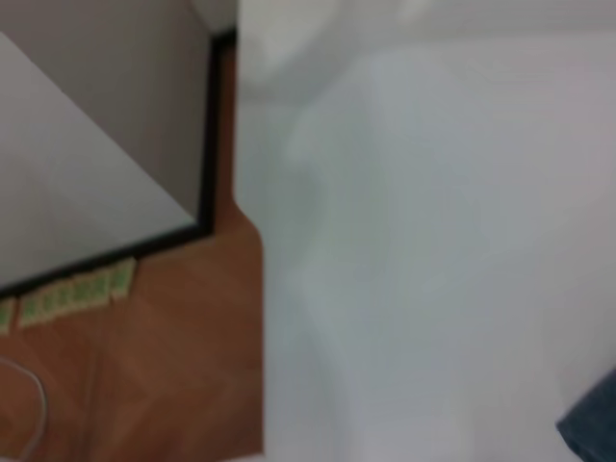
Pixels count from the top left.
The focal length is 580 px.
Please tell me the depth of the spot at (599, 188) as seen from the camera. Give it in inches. 12in
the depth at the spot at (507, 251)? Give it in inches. 12in
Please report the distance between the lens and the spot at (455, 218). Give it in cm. 33cm
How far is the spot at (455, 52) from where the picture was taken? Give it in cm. 41cm
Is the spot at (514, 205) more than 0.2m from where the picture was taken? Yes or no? yes
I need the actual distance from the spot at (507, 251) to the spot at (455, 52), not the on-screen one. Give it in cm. 17cm
